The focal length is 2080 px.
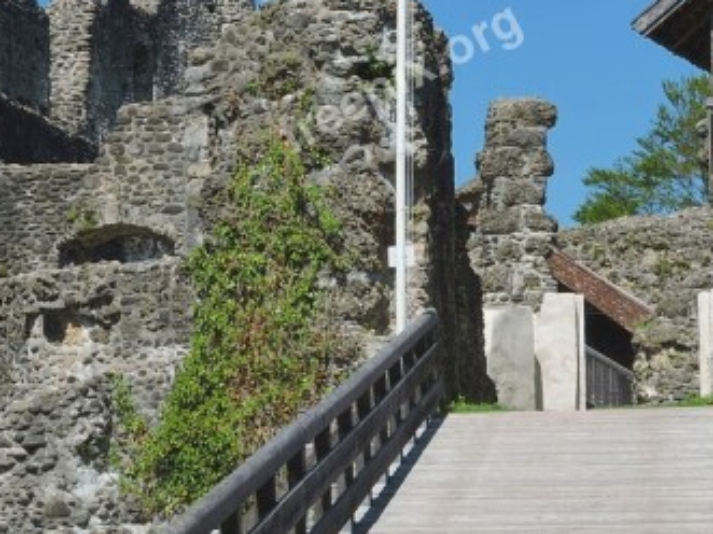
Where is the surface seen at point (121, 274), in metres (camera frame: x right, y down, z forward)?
(-2.00, 0.06, 17.87)

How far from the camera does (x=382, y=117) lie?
15913mm

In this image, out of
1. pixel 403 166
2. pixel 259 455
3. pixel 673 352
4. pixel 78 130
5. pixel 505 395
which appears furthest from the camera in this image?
pixel 78 130

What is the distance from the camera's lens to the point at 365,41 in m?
16.0

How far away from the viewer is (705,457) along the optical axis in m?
13.2

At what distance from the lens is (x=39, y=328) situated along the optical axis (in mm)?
18546

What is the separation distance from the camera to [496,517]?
11.8 metres

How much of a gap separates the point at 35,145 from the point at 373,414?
2176cm

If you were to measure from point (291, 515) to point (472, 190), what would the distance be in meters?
18.3

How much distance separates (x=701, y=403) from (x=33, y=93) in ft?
67.3

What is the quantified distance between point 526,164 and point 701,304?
290 centimetres

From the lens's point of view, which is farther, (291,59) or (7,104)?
(7,104)

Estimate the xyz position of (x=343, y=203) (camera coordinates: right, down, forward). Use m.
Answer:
(-0.10, -0.48, 15.81)

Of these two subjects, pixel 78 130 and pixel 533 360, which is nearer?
pixel 533 360

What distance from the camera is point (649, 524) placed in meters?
11.5

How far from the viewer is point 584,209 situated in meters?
63.6

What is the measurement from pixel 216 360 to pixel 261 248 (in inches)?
36.3

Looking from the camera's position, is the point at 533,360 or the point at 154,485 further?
the point at 533,360

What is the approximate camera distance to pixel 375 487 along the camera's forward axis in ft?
42.0

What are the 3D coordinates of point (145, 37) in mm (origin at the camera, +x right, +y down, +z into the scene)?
(-4198, -4563, 41326)

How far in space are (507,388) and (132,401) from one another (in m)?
7.07

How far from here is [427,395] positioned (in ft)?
49.5

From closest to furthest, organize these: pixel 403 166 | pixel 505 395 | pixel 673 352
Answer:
pixel 403 166, pixel 505 395, pixel 673 352
